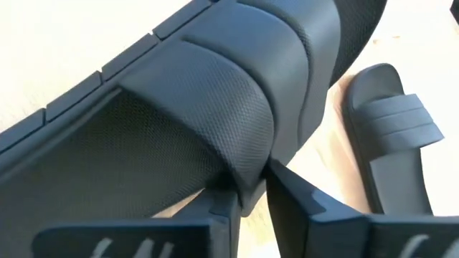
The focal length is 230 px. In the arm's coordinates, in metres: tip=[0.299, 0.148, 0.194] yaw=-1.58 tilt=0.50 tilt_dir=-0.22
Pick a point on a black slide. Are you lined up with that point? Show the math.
Black slide: at (391, 127)
Where the gripper would land: (224, 162)
Gap right in the image: about 0.222 m
Gap up in the image: about 0.045 m
Image right, in the arm's axes = (cos(yaw), sin(yaw)) = (cos(-1.58), sin(-1.58)) = (-0.009, -1.000)
Image up, in the arm's axes = (-sin(yaw), cos(yaw)) = (1.000, -0.009)
Move = gap right * image right + gap up * image up = 0.222 * (-0.009, -1.000) + 0.045 * (1.000, -0.009) = (0.043, -0.222) m
Target = tip + move = (0.299, 0.148) + (0.043, -0.222) = (0.342, -0.074) m
Distance to move = sqrt(0.043^2 + (-0.222)^2) = 0.226 m
Lined up (within 0.02 m)? 0.226 >= 0.02, so no
